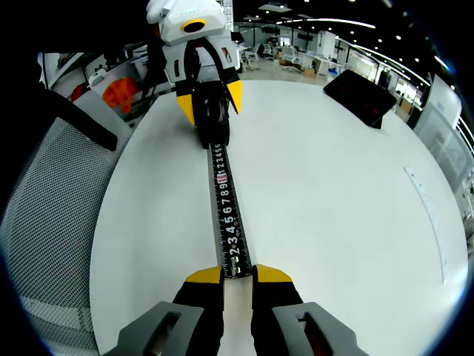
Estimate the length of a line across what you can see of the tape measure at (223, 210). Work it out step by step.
Physical size ≈ 2.5 cm
Opposite edges: (213, 213), (237, 207)
Size in pixels = √((237 − 213)² + (213 − 207)²) = 25 px
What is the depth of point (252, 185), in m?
0.182
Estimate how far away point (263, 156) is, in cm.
20.9
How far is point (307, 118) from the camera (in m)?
0.276
